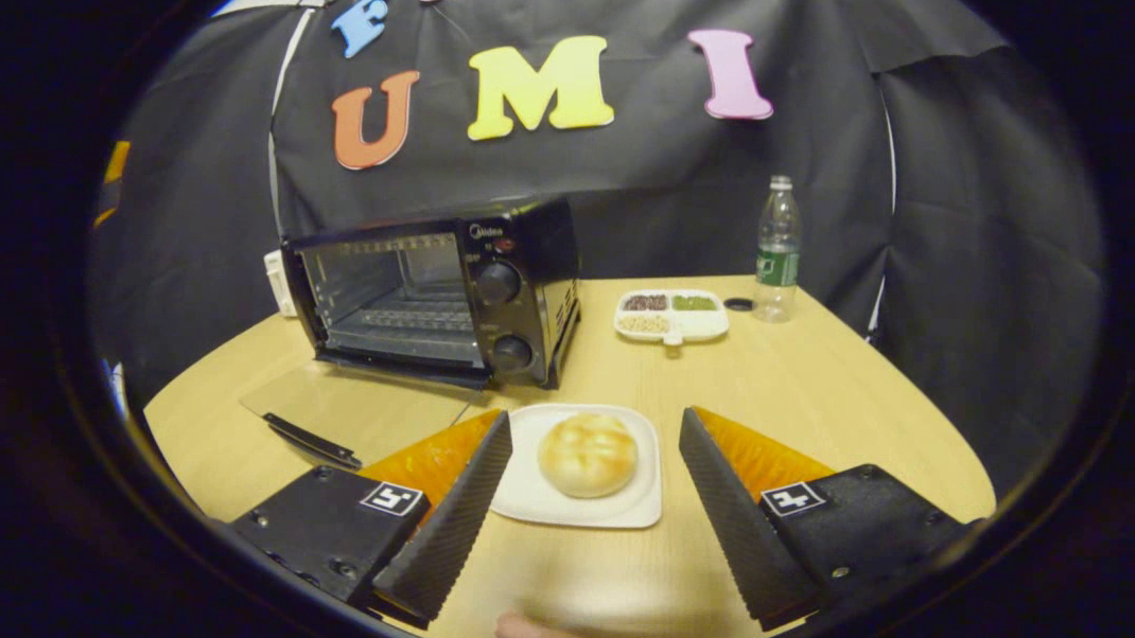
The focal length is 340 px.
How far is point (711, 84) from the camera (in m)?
0.608
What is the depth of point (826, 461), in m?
0.186
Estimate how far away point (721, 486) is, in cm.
8.4
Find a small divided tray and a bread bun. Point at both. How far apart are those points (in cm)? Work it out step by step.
Small divided tray: at (674, 317), depth ≈ 46.4 cm
Bread bun: at (589, 453), depth ≈ 19.0 cm
Offset in the image plane ≈ 13.4 cm
Depth offset = 46.4 − 19.0 = 27.4 cm
Total distance = √(offset in the image plane² + depth offset²) = √(13.4² + 27.4²) = 30.5 cm
